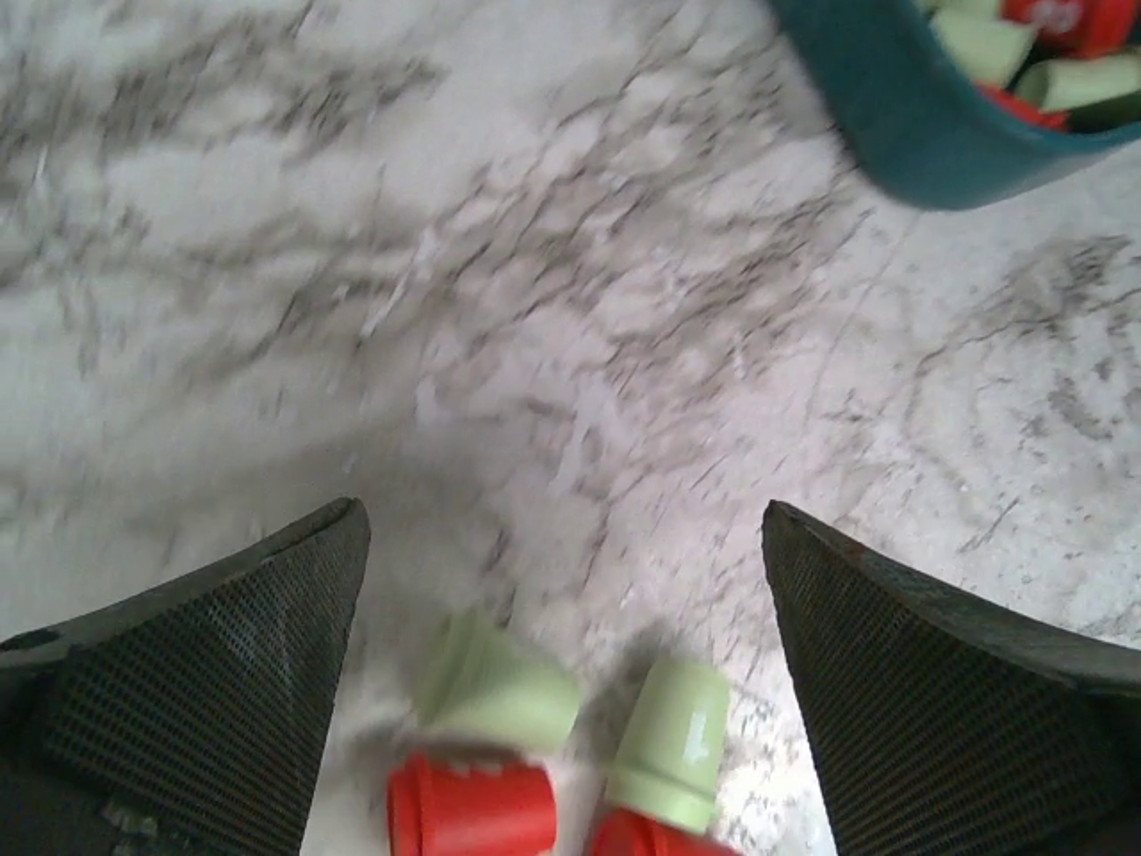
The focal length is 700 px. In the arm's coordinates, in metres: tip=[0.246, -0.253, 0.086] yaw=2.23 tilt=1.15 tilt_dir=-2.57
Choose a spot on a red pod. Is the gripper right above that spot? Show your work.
Red pod: at (450, 810)
Where the gripper would land: (501, 549)
Offset right in the picture ≈ -0.015 m
Offset up in the picture ≈ -0.070 m
Picture right, in the arm's axes = (cos(yaw), sin(yaw)) = (cos(2.23), sin(2.23)) = (-0.612, 0.790)
Picture up, in the arm's axes = (-sin(yaw), cos(yaw)) = (-0.790, -0.612)
Move = offset right × picture right + offset up × picture up = -0.015 × (-0.612, 0.790) + (-0.070) × (-0.790, -0.612) = (0.064, 0.031) m
Target = tip + move = (0.246, -0.253) + (0.064, 0.031) = (0.310, -0.222) m
Distance to move = √(0.064² + 0.031²) = 0.071 m
Lined up (within 0.02 m)? 0.071 ≥ 0.02, so no
